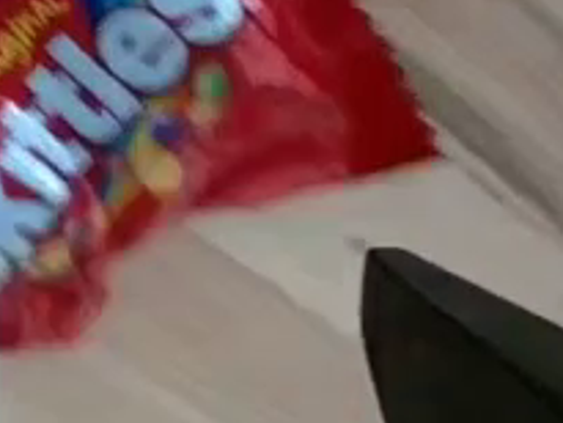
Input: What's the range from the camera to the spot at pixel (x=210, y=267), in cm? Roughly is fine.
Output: approx. 15 cm
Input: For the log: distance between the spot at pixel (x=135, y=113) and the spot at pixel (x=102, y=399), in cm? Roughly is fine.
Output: approx. 7 cm
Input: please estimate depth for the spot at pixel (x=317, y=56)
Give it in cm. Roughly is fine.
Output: approx. 12 cm
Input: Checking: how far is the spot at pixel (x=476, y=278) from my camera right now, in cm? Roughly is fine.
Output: approx. 17 cm
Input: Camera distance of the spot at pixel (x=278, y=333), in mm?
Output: approx. 164 mm
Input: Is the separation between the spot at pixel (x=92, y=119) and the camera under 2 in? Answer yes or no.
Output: no
